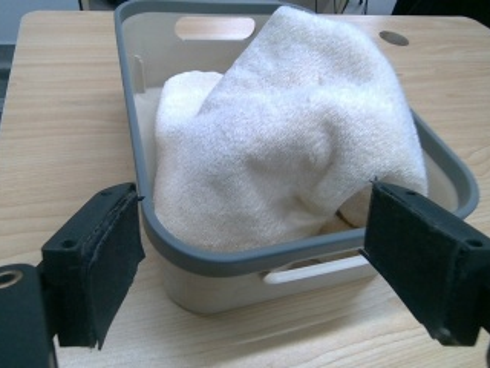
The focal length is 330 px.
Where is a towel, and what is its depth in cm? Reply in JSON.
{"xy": [280, 132], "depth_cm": 16.7}
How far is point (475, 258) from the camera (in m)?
0.066
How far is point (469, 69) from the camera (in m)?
0.499
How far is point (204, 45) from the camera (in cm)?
34.3
